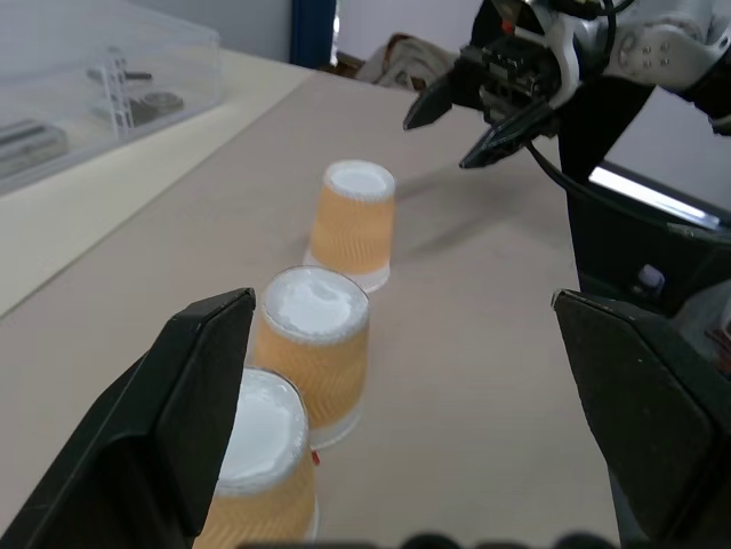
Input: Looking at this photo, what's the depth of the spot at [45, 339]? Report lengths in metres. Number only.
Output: 0.280
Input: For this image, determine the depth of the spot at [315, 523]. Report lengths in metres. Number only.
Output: 0.218
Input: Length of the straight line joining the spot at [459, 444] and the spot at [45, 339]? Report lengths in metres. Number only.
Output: 0.262
